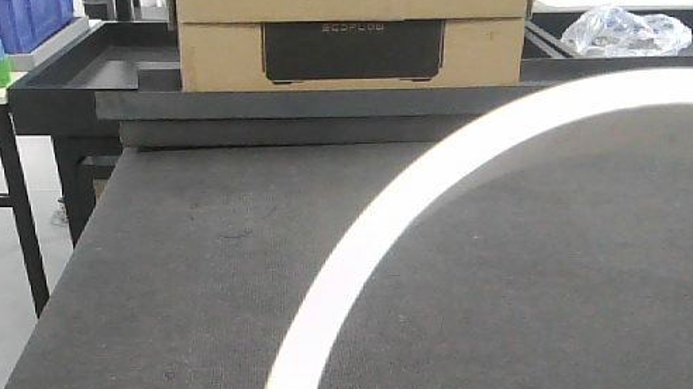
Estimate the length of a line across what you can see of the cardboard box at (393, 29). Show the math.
True size ≈ 46.1 cm
Edge pixels: (179, 29), (521, 29)
Size in the image = 521 - 179 = 342 px
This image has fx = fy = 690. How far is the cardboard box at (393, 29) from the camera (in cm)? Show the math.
Distance from the camera = focal length × true size / size in the image = 690 × 46.1 / 342 = 93.0 cm
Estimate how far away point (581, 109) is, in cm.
11.5
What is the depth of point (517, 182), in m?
0.87
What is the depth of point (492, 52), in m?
0.96
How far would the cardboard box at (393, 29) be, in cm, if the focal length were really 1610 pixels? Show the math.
Distance from the camera = focal length × true size / size in the image = 1610 × 46.1 / 342 = 217.0 cm
